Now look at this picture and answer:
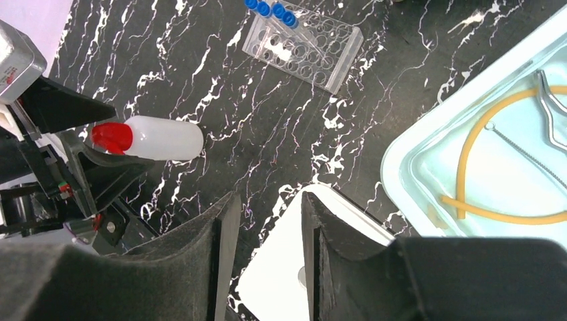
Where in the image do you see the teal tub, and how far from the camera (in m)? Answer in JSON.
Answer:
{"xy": [428, 127], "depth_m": 0.197}

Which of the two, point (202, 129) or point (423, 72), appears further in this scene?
point (202, 129)

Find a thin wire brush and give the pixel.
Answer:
(528, 157)

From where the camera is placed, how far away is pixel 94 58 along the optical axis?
21.36 inches

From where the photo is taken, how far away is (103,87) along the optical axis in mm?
536

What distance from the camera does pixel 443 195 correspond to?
1.030 ft

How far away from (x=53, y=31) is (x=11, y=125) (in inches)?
20.02

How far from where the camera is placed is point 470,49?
307 mm

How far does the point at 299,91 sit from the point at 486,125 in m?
0.216

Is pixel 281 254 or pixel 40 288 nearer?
pixel 40 288

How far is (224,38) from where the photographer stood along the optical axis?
0.428 m

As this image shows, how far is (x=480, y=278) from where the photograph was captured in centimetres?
3.1

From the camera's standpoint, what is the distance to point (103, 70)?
53.5cm

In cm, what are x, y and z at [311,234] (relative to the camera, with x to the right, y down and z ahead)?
(0.9, 2.3, 9.5)

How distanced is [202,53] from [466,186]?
1.307ft

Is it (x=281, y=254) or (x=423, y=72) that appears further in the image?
(x=281, y=254)

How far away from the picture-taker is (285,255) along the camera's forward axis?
1.275 feet

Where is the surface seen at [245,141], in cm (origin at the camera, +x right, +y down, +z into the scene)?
(-5.6, -3.2, 42.1)

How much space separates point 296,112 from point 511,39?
0.242 m
